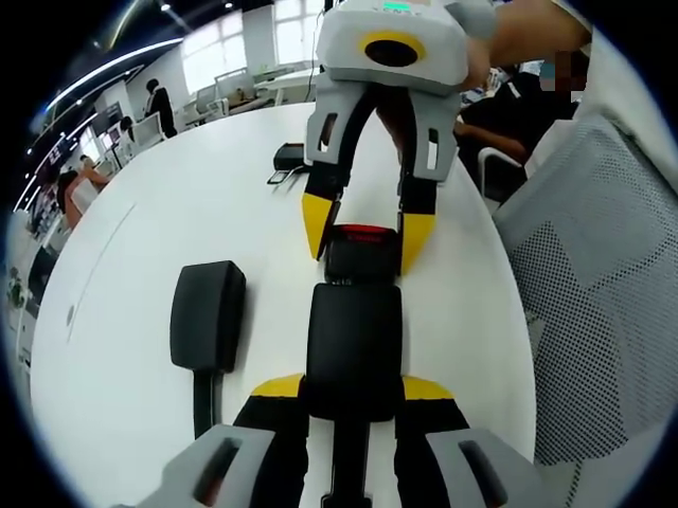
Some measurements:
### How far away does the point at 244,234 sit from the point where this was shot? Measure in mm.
193

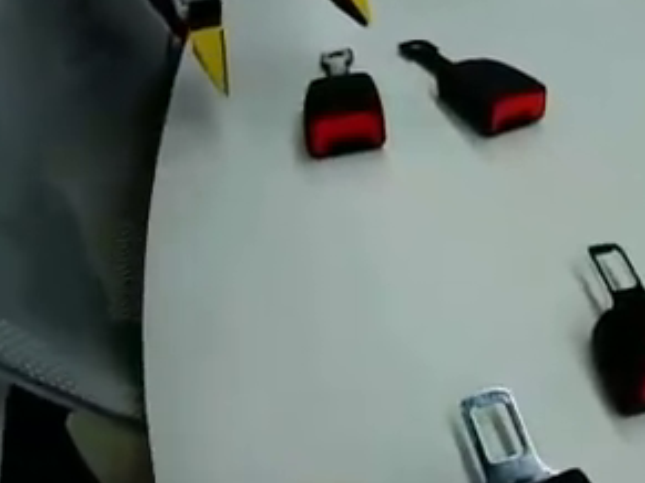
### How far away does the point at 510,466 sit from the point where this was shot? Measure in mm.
156

